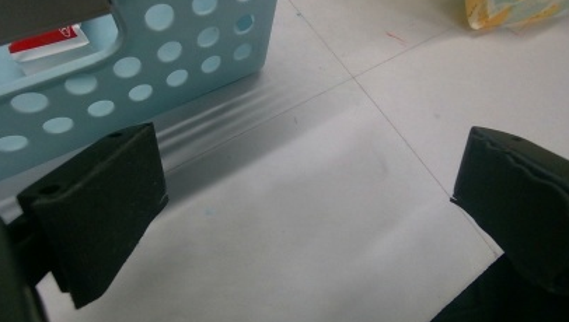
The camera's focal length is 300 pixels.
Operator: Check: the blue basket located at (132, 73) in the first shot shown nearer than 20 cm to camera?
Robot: yes
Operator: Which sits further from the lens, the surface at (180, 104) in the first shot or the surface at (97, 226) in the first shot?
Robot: the surface at (180, 104) in the first shot
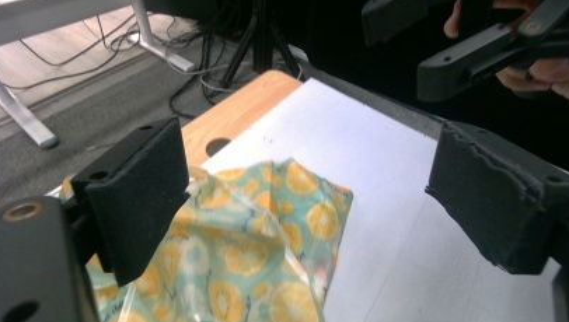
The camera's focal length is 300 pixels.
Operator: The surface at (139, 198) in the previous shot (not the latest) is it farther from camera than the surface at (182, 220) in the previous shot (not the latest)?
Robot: no
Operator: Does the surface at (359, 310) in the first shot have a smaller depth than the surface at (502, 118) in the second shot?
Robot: yes
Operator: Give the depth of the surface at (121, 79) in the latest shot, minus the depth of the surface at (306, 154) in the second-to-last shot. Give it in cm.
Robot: 142.2 cm
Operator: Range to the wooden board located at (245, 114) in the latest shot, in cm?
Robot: 56.1 cm
